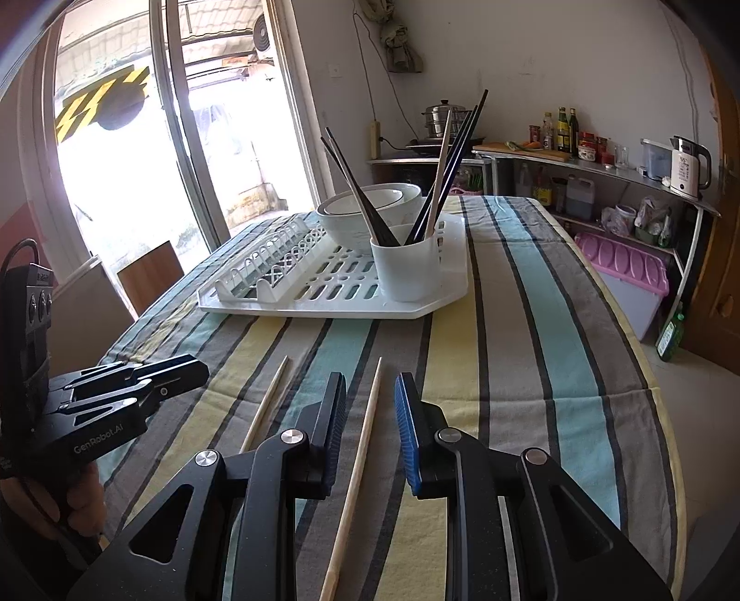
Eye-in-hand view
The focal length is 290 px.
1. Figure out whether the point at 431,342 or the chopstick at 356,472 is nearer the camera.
chopstick at 356,472
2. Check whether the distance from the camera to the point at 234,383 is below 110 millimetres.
No
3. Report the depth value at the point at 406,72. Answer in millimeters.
1370
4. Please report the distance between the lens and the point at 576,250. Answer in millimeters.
330
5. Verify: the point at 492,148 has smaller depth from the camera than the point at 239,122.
Yes
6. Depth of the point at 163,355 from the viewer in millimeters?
311
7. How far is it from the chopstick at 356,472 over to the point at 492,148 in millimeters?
1321
